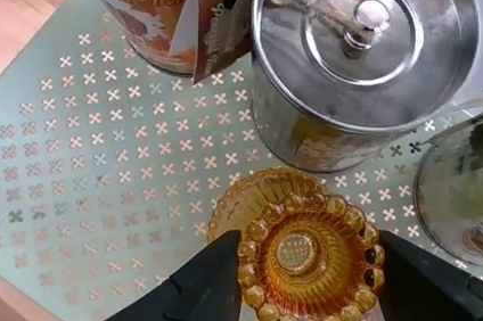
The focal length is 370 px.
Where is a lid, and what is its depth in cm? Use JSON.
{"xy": [366, 51], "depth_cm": 12.1}
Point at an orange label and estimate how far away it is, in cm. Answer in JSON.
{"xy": [146, 6], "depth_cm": 13.7}
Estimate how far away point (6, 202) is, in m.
0.191
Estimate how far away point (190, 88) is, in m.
0.209
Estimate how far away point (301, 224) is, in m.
0.101
